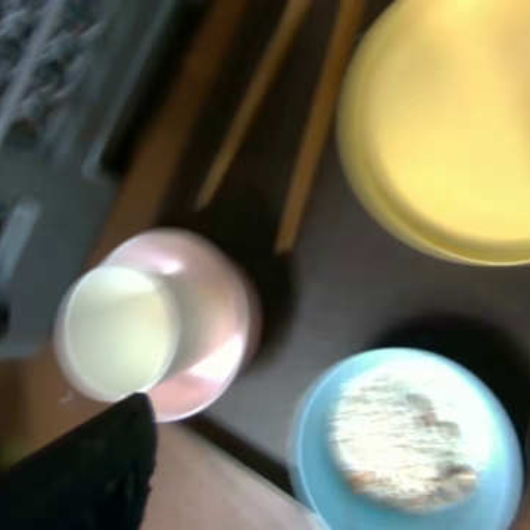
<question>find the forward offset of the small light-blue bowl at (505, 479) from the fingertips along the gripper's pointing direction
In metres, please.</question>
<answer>I'd say 0.109 m.</answer>
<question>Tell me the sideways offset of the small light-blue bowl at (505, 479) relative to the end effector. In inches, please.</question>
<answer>About 3.5 in right.</answer>
